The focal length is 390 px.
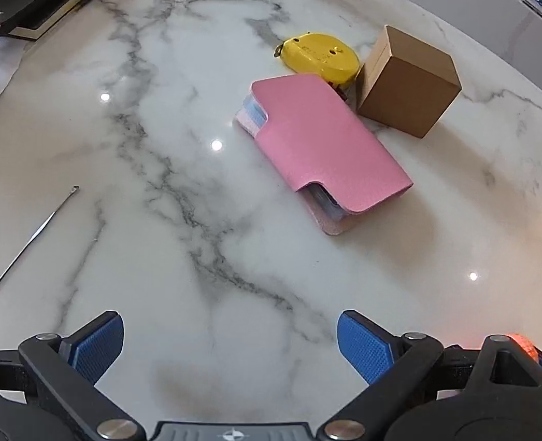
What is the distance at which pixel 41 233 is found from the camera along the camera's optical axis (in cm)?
16.9

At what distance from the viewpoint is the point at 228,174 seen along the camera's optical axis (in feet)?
0.707

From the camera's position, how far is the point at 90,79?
0.224 metres

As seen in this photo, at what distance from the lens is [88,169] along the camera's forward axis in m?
0.193

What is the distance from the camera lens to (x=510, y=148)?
1.055 feet

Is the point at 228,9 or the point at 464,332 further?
the point at 228,9

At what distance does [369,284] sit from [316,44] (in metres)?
0.178

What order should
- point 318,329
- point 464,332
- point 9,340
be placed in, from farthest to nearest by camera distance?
1. point 464,332
2. point 318,329
3. point 9,340

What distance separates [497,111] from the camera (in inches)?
13.74

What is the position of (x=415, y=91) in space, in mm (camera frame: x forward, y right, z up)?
(242, 101, 88)

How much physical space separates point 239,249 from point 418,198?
0.131 m

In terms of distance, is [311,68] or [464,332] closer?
[464,332]

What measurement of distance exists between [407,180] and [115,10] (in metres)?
0.259

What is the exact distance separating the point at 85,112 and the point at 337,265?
0.568ft

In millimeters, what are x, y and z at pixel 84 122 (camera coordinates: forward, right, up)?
(207, -110, 59)

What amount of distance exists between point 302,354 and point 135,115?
0.542 ft

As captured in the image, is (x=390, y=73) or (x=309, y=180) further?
(x=390, y=73)

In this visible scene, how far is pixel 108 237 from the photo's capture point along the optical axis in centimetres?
17.8

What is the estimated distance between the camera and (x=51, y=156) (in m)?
0.190

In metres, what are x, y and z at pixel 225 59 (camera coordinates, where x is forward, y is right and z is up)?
(0.264, -0.031, 0.117)

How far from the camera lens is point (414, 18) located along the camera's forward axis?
0.398m

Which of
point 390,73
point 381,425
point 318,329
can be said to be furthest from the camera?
point 390,73

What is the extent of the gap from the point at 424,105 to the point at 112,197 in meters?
0.213
